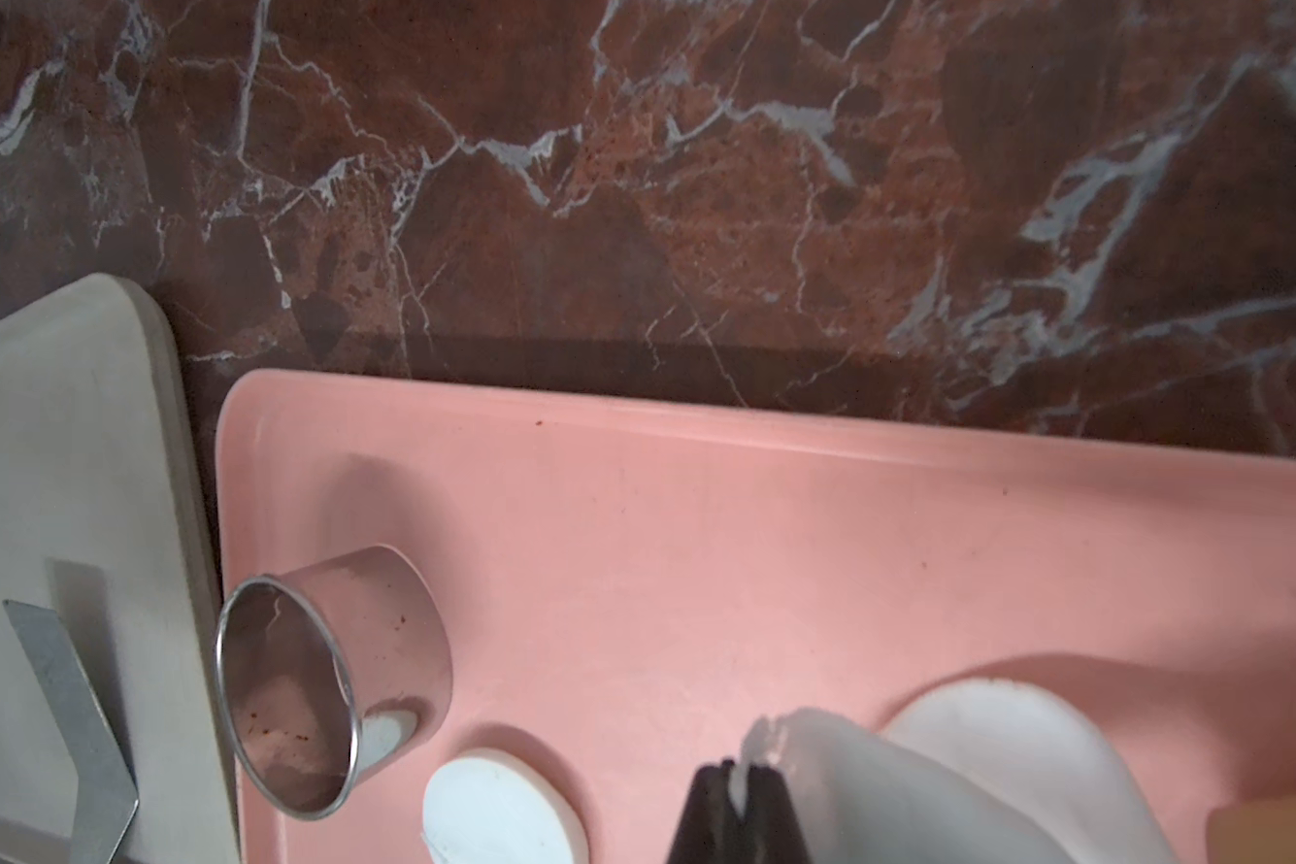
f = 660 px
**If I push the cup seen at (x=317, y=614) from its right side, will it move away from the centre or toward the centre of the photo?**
away from the centre

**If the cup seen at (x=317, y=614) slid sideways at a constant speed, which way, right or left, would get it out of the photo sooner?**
left

